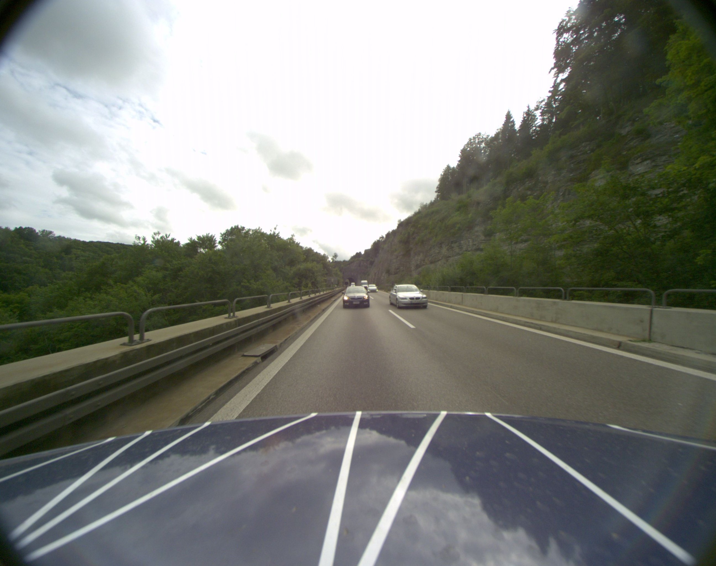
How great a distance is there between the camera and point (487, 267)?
24872 mm

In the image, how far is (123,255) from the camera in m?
36.4

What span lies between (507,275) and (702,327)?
19.7 meters

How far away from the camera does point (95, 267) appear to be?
33186mm

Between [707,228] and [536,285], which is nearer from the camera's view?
[707,228]

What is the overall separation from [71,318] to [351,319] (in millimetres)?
30245

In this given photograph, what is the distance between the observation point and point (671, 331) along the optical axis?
4997mm

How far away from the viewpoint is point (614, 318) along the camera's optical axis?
6124 mm

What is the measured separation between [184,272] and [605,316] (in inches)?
1622

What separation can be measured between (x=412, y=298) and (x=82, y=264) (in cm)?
4518

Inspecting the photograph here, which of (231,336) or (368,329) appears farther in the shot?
(368,329)

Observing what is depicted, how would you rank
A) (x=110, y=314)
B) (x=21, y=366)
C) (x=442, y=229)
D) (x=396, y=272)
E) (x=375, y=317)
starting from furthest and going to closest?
(x=396, y=272) → (x=442, y=229) → (x=110, y=314) → (x=21, y=366) → (x=375, y=317)

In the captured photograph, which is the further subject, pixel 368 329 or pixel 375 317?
pixel 375 317

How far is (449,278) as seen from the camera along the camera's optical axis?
27.7m

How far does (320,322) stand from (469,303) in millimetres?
8346

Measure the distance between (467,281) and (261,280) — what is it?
83.0 ft

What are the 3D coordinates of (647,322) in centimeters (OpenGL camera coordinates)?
(622, -79, -543)

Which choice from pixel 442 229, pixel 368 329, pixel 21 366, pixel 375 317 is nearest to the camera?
pixel 368 329

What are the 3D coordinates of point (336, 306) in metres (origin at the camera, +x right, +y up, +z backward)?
(-1.74, -1.56, -18.93)

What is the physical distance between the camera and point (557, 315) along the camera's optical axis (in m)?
7.83

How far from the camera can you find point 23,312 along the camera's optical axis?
29203mm

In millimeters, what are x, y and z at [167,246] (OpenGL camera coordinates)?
(-29128, 5991, -38195)

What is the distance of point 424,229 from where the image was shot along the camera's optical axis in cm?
7231
